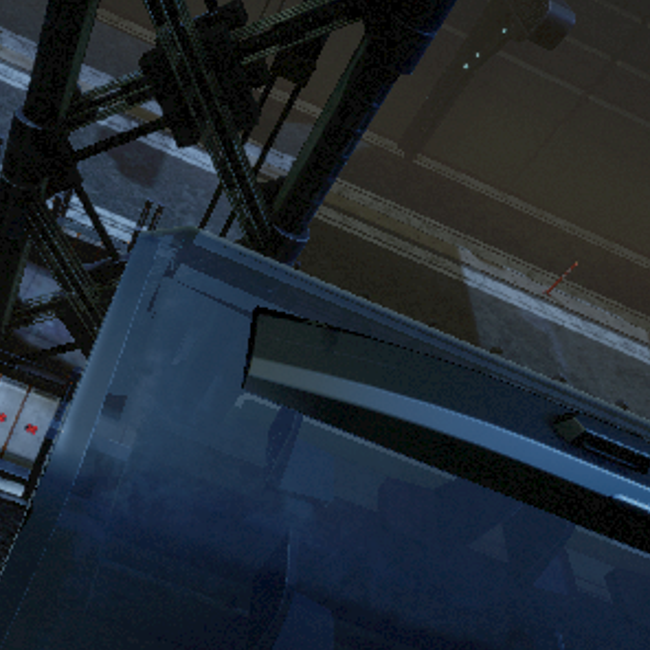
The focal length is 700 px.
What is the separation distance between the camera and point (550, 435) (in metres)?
3.67

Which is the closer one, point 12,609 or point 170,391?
point 12,609

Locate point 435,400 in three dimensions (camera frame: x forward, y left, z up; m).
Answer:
(3.47, -0.48, -0.36)

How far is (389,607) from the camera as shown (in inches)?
201

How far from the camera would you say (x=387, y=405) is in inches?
133

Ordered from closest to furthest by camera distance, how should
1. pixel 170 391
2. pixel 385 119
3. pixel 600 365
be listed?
pixel 170 391 < pixel 600 365 < pixel 385 119

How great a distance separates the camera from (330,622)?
13.7 ft

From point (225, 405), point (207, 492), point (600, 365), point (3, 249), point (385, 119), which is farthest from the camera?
point (385, 119)

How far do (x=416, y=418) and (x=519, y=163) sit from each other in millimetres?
18855

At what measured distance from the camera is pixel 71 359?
9.12m

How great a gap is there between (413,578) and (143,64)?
4.57 meters

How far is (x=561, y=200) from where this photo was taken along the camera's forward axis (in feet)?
71.4

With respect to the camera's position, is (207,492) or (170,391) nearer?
(207,492)

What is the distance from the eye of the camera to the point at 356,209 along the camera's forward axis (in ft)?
53.6

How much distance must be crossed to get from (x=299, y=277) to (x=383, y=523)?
340 inches

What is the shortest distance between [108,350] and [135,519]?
5.85 ft

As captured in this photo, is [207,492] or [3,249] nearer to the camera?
[207,492]

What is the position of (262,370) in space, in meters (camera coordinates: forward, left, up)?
(3.26, 0.31, -0.21)

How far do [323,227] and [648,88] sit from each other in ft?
32.0

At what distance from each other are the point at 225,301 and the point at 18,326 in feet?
10.3

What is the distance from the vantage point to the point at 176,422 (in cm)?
839

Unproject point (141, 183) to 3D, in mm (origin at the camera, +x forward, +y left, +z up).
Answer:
(12990, 3523, 2684)

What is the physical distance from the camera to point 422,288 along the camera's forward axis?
50.0ft
